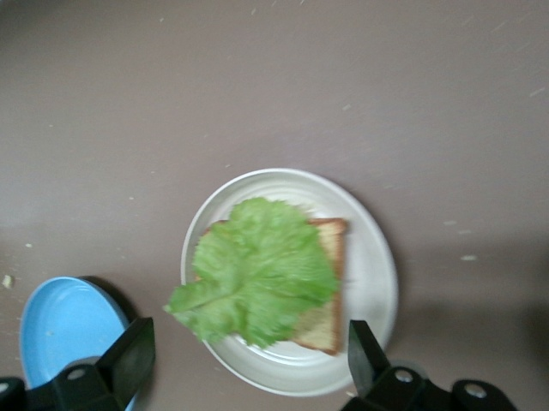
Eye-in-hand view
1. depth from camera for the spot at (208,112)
34.5 centimetres.
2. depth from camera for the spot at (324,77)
29.5 centimetres.
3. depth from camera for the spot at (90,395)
9.5 centimetres.
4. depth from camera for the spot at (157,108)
37.3 centimetres.
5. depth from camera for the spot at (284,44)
30.9 centimetres.
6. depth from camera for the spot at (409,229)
27.0 centimetres.
